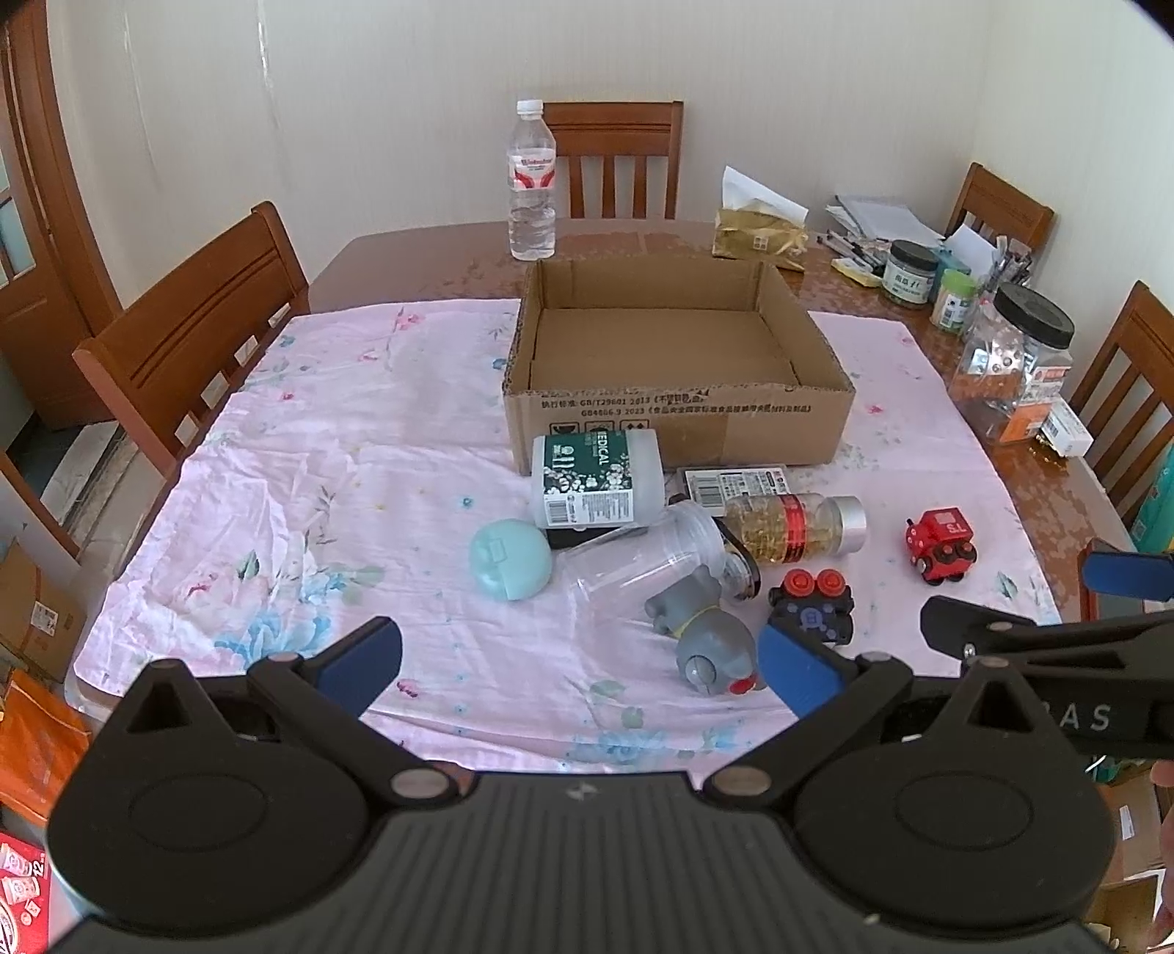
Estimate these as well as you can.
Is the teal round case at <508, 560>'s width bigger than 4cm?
yes

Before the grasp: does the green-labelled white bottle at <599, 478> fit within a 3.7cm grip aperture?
no

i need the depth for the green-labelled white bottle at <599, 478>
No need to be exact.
34cm, roughly.

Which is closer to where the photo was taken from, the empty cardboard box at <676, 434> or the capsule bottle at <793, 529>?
Pretty sure it's the capsule bottle.

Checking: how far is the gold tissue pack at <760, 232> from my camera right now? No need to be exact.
Estimated at 65cm.

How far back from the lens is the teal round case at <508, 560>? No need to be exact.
Its depth is about 33cm.

